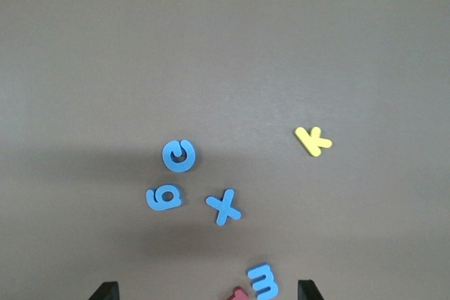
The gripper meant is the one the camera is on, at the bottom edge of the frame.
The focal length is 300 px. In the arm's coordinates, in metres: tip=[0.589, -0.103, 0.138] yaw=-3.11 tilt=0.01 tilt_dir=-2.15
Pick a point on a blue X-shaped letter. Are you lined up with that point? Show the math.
Blue X-shaped letter: at (223, 205)
Spot straight below the gripper: (215, 220)
Offset right in the picture ≈ 0.008 m
Offset up in the picture ≈ 0.016 m
Picture right, in the arm's axes = (cos(yaw), sin(yaw)) = (cos(-3.11), sin(-3.11)) = (-1.000, -0.032)
Picture up, in the arm's axes = (-sin(yaw), cos(yaw)) = (0.032, -1.000)
Move = offset right · picture right + offset up · picture up = 0.008 · (-1.000, -0.032) + 0.016 · (0.032, -1.000) = (-0.007, -0.016) m
Goal = tip + move = (0.589, -0.103) + (-0.007, -0.016) = (0.582, -0.119) m
Length of the move = √((-0.007)² + (-0.016)²) = 0.017 m
Lined up (within 0.02 m)? 0.017 < 0.02, so yes
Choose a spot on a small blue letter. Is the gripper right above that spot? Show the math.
Small blue letter: at (176, 150)
Spot straight below the gripper: (215, 220)
Offset right in the picture ≈ -0.037 m
Offset up in the picture ≈ 0.071 m
Picture right, in the arm's axes = (cos(yaw), sin(yaw)) = (cos(-3.11), sin(-3.11)) = (-1.000, -0.032)
Picture up, in the arm's axes = (-sin(yaw), cos(yaw)) = (0.032, -1.000)
Move = offset right · picture right + offset up · picture up = -0.037 · (-1.000, -0.032) + 0.071 · (0.032, -1.000) = (0.039, -0.070) m
Goal = tip + move = (0.589, -0.103) + (0.039, -0.070) = (0.628, -0.173) m
Length of the move = √(0.039² + (-0.070)²) = 0.080 m
Lined up (within 0.02 m)? 0.080 ≥ 0.02, so no
